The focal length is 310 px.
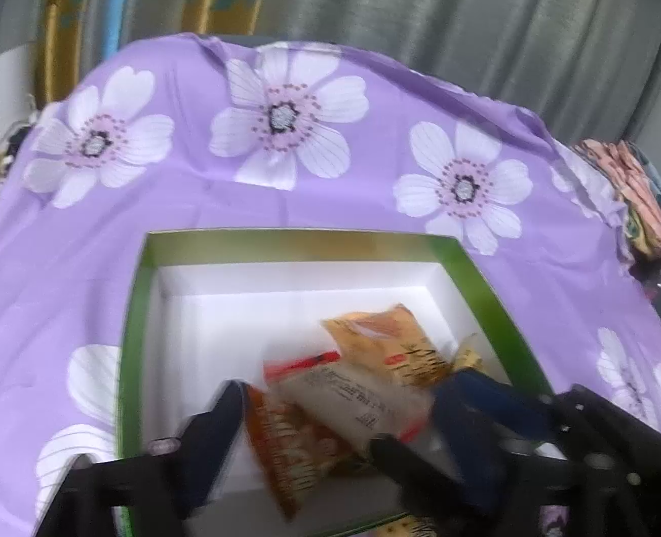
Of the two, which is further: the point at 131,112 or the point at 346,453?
the point at 131,112

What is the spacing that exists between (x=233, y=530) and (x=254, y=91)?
1.476 ft

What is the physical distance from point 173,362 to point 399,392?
0.526 ft

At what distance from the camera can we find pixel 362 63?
0.380 metres

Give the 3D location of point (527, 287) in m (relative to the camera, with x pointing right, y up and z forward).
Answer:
(0.271, -0.020, 0.368)

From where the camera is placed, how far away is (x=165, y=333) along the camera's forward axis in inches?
8.48

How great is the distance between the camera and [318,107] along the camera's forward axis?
1.293 ft

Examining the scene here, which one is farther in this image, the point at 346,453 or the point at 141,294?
the point at 141,294

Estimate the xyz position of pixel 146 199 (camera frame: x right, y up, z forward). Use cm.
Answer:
(-21.8, 8.7, 31.9)

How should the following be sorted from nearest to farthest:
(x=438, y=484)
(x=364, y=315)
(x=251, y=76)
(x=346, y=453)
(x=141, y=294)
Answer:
(x=438, y=484) < (x=346, y=453) < (x=141, y=294) < (x=364, y=315) < (x=251, y=76)

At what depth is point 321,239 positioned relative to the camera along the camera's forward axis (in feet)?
0.793

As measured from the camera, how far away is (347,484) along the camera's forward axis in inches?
6.41

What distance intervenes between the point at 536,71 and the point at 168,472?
118.7cm

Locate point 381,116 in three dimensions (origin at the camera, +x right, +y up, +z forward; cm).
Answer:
(7.1, 22.1, 40.9)

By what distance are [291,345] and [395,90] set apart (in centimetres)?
38.2

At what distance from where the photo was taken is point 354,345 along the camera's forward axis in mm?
220

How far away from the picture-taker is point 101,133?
34.4 cm

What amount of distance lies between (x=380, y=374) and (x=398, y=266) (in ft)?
0.389

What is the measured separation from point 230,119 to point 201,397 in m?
0.351

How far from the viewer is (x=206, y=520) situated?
129mm

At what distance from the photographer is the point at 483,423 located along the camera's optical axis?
0.073 m

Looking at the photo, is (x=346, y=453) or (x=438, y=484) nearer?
(x=438, y=484)

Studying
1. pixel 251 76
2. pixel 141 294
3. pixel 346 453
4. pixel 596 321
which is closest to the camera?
pixel 346 453
